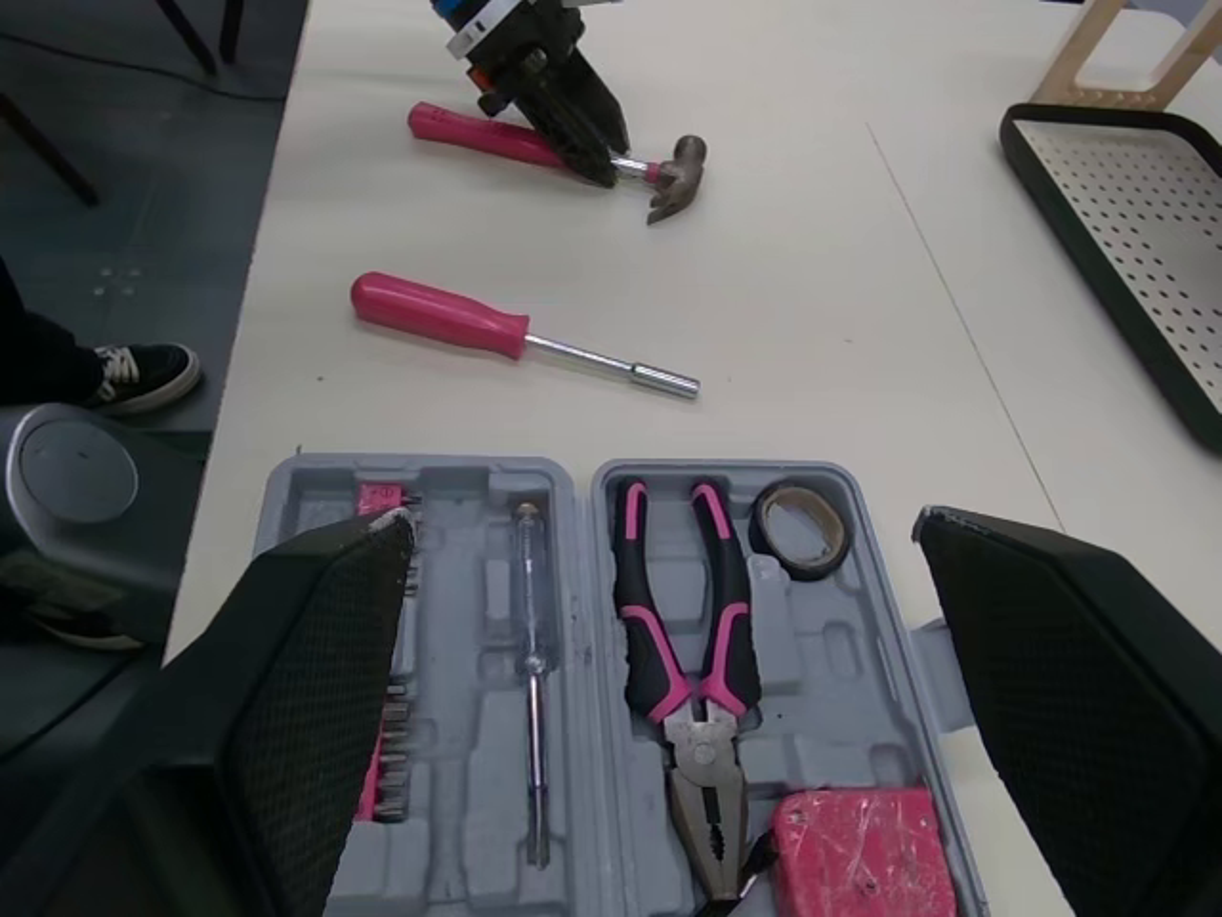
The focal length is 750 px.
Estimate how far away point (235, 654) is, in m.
0.062
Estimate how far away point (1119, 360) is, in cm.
42.8
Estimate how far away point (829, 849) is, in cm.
24.0
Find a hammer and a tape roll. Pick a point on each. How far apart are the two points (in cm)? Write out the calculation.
Hammer: pixel (676, 176), depth ≈ 43.4 cm
Tape roll: pixel (783, 501), depth ≈ 32.4 cm
Offset across the image ≈ 18.8 cm
Depth offset = 43.4 - 32.4 = 11.0 cm
Straight-line distance = sqrt(offset across the image^2 + depth offset^2) = sqrt(18.8^2 + 11.0^2) = 21.8 cm
